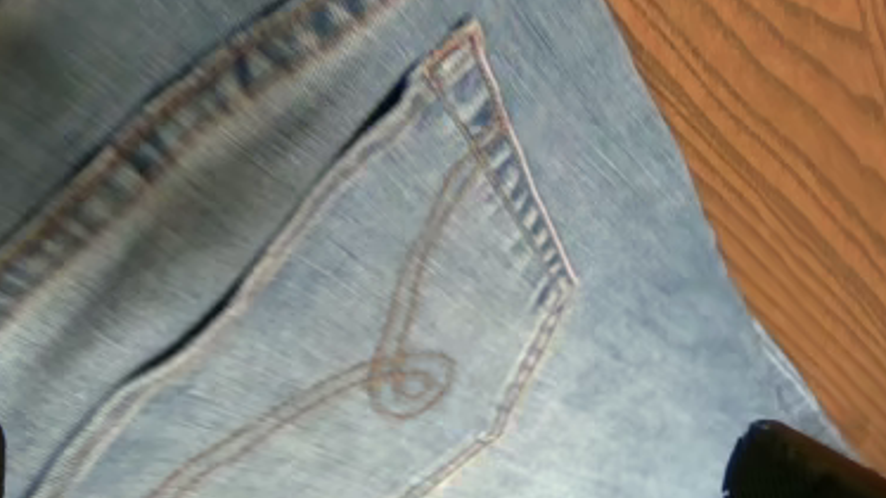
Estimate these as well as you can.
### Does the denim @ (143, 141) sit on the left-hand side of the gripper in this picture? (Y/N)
Y.

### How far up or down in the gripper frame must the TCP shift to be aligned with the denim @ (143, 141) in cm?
up by 0.8

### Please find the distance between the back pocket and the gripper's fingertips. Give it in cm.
13.2

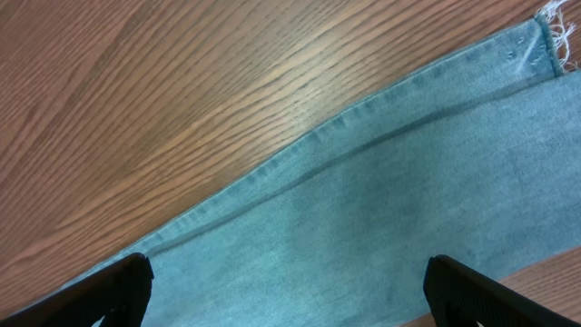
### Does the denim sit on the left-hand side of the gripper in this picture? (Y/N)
N.

